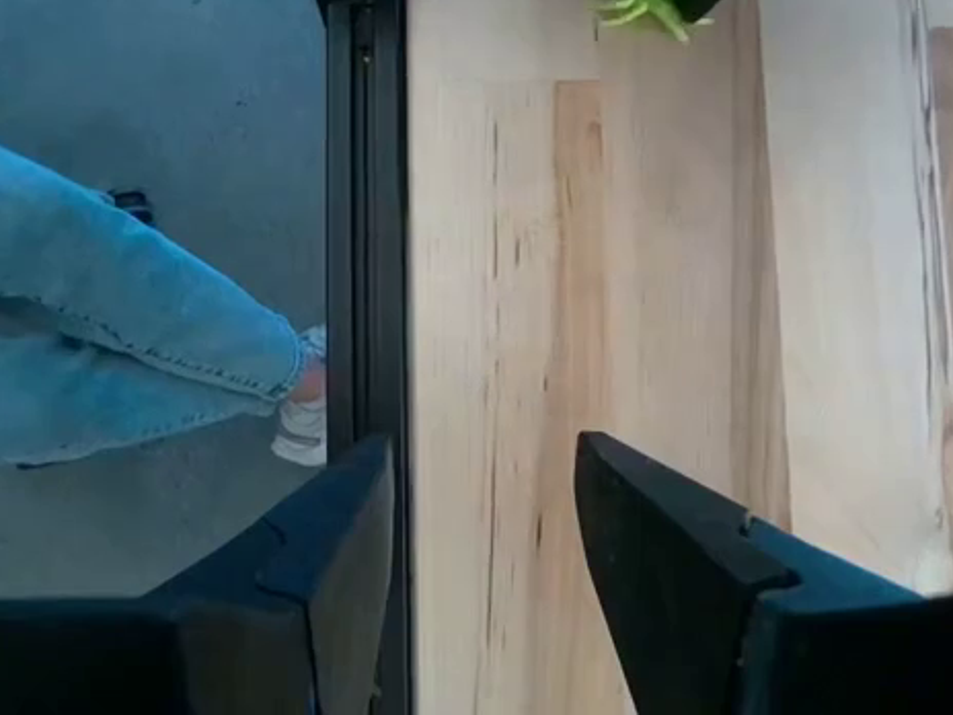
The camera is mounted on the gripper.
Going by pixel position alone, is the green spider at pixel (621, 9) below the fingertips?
No.
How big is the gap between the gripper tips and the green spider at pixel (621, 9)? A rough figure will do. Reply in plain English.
The gap from the gripper tips to the green spider at pixel (621, 9) is around 14 cm.
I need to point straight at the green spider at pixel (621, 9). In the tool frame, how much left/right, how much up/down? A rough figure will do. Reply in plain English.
To center the green spider at pixel (621, 9) on the tool axis, the gripper moves 4 cm to the right and 8 cm up.
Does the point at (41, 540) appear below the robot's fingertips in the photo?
Yes.
